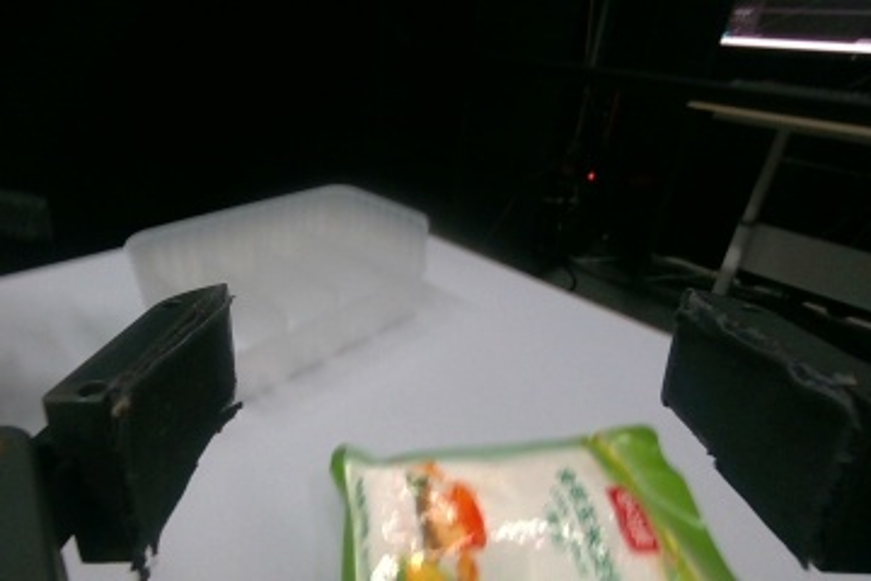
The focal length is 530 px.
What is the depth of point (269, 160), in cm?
117.1
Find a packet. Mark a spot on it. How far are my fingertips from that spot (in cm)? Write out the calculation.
Where the fingertips would meet: pixel (437, 320), depth ≈ 11.2 cm
Packet: pixel (562, 509), depth ≈ 28.6 cm
Ahead = object depth − fingertip depth = 28.6 − 11.2 = 17.4 cm
Right of the fingertips ≈ 8.2 cm
Down from the fingertips ≈ 11.3 cm
Total distance = √(ahead² + right² + down²) = √(17.4² + 8.2² + 11.3²) = 22.3 cm
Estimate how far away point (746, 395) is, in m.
0.072
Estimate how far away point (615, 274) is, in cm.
203.4
